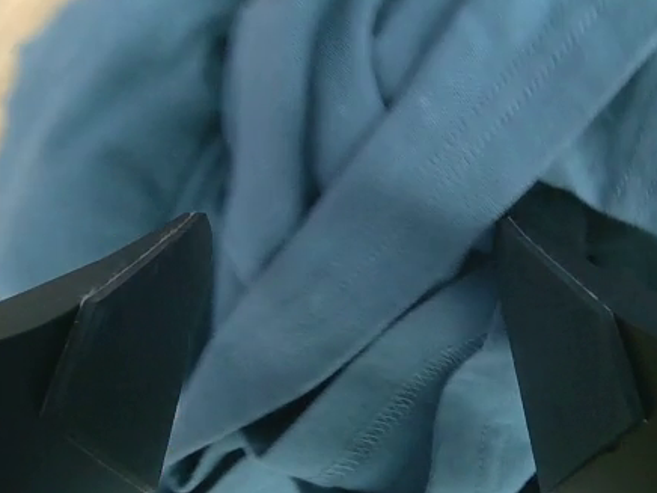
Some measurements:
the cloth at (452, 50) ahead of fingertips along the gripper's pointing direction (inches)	0.9
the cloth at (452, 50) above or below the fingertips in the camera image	above
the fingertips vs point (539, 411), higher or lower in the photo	higher
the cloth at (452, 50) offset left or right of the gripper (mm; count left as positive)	-24
